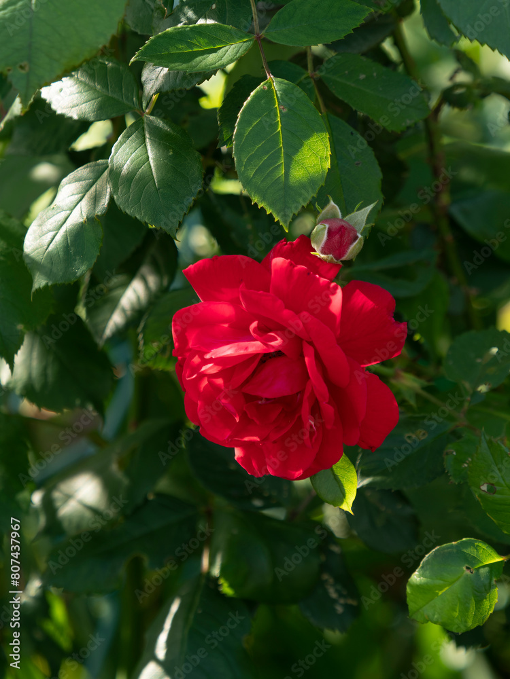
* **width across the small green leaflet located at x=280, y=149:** 0.030 metres
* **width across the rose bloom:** 0.081 metres
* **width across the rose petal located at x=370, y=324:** 0.027 metres
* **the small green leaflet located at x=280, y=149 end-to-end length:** 0.048 metres
